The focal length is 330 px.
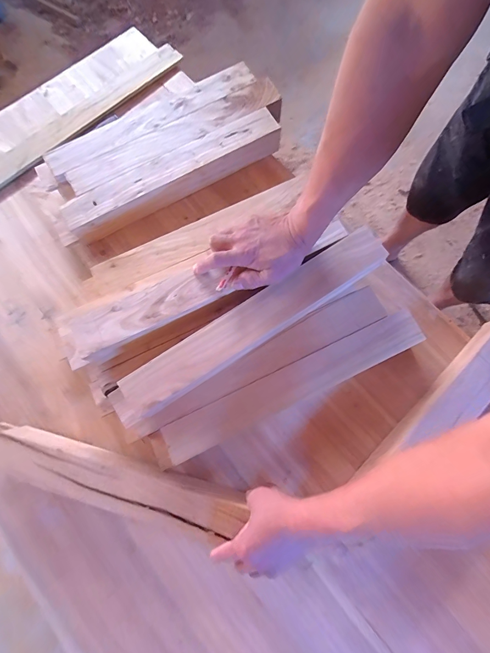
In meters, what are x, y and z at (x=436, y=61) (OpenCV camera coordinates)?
(0.159, -0.221, 0.272)

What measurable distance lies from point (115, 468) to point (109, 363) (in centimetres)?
15.7

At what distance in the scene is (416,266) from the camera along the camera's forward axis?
125.9cm

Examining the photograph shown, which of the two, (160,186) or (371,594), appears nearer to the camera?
(371,594)

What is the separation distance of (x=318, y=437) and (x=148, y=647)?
39.6 cm

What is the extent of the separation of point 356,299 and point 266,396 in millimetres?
216

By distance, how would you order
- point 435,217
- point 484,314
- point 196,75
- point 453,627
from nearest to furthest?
1. point 453,627
2. point 435,217
3. point 484,314
4. point 196,75

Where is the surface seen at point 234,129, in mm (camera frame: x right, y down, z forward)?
(-19, -373, 620)

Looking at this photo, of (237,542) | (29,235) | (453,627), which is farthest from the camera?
(29,235)

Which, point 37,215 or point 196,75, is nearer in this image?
point 37,215

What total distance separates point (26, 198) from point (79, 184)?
0.487 feet

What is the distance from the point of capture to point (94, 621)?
481mm

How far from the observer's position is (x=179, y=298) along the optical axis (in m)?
0.481

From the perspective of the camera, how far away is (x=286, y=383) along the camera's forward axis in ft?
1.654

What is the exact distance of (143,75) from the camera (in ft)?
2.357

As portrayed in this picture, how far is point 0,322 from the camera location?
601mm

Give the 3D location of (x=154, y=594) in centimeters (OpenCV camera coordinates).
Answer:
(-13.8, 41.0, 50.1)

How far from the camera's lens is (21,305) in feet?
1.992

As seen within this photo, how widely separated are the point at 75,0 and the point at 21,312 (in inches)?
61.94

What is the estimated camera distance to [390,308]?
0.586m

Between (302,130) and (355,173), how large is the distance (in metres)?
1.164

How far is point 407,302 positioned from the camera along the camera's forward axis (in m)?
0.590

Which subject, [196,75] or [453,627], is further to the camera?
[196,75]
